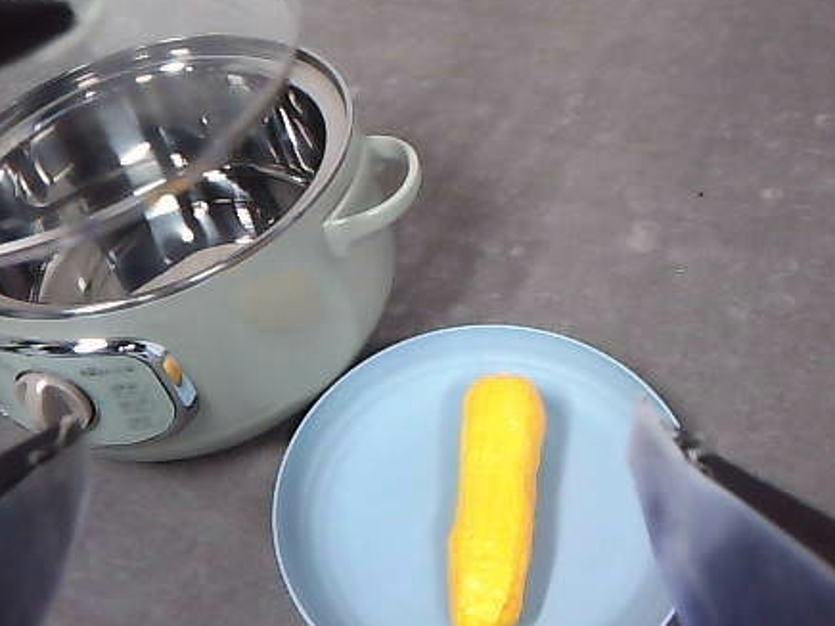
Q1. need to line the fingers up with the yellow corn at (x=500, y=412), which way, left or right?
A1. Right

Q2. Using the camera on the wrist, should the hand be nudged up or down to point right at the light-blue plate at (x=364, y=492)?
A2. Down

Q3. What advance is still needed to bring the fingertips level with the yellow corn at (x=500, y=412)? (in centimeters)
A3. Approximately 24.4 centimetres

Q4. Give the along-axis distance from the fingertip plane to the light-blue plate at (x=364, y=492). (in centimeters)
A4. Approximately 25.0 centimetres

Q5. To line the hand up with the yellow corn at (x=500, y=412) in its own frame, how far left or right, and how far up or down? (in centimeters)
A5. 6.5 centimetres right, 13.8 centimetres down

